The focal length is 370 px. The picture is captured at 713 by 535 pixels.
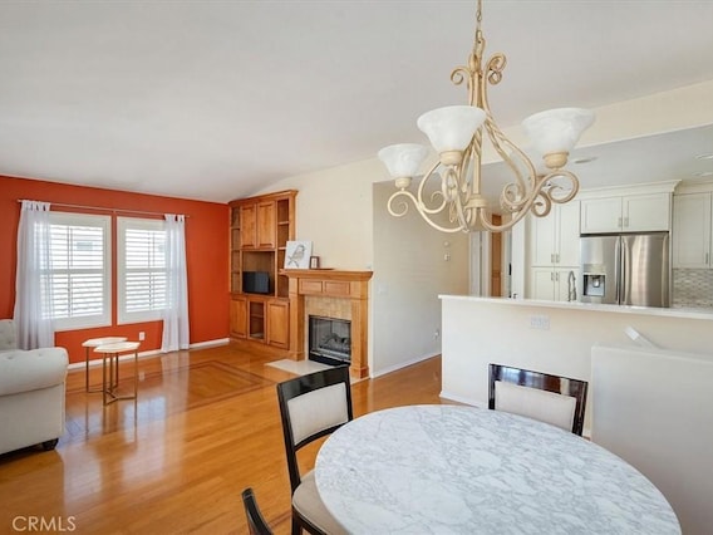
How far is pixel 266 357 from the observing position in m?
5.56

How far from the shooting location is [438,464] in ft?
4.15

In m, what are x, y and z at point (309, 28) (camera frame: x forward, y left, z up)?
(2.07, 0.26, 1.33)

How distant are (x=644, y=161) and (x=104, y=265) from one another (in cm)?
643

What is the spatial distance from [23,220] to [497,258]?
25.1 ft

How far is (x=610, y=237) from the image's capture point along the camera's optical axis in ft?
15.0

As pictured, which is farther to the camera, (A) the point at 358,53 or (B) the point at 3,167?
(B) the point at 3,167

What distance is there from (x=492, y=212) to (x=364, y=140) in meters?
4.37

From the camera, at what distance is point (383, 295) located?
185 inches

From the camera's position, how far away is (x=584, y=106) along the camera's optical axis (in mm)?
2952

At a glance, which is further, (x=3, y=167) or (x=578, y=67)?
(x=3, y=167)

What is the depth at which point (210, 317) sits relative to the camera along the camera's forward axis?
6324mm

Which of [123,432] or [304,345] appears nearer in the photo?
[123,432]

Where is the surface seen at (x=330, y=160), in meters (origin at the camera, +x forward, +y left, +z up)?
(4.62, 0.32, 1.34)

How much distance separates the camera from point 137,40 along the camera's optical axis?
2.15 m

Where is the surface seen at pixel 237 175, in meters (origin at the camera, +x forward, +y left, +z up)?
(5.22, 1.68, 1.30)

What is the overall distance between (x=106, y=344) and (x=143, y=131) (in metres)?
2.23

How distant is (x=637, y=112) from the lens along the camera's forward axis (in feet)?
9.16

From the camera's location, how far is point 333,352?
5163 mm

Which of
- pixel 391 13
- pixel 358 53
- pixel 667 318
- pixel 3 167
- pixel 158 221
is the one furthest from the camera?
pixel 158 221

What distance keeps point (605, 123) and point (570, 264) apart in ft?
7.91

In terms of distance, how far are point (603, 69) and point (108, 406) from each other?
4.92 meters

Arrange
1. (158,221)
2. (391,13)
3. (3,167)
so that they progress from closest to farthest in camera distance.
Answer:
1. (391,13)
2. (3,167)
3. (158,221)
